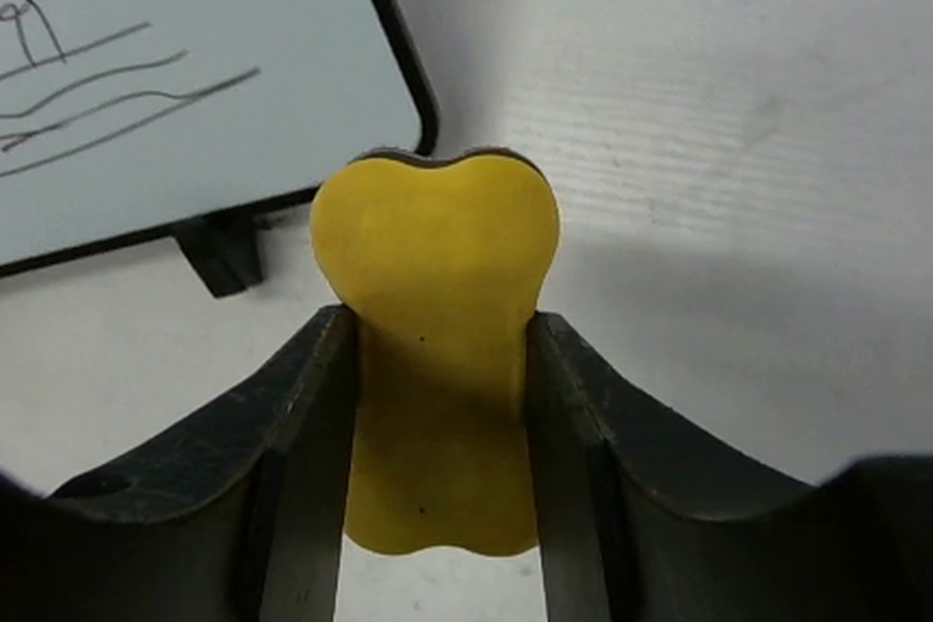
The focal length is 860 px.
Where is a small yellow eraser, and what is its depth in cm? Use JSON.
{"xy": [436, 250], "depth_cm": 13.3}
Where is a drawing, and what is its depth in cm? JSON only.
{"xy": [22, 120], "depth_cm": 27.0}
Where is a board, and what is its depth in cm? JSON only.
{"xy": [74, 7], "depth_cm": 24.4}
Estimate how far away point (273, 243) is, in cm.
29.9
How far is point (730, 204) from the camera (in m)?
0.25
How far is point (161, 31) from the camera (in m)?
0.24
